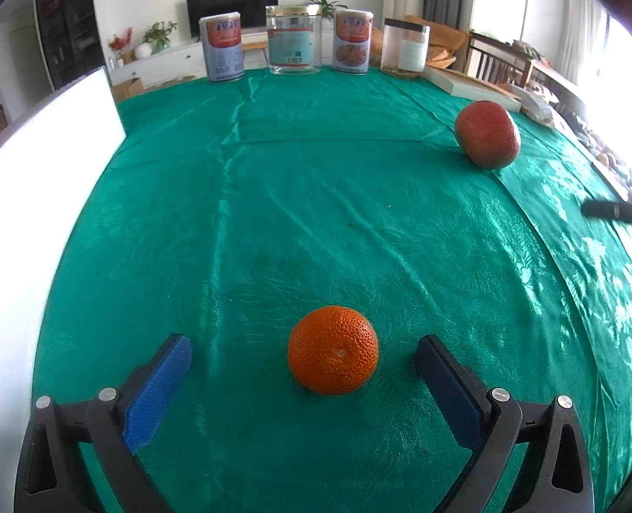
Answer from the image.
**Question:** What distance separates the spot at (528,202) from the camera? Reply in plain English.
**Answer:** The depth of the spot at (528,202) is 0.191 m.

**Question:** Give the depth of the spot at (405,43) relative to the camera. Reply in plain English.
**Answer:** Relative to the camera, the spot at (405,43) sits at a depth of 0.340 m.

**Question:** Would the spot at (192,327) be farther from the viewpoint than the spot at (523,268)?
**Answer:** no

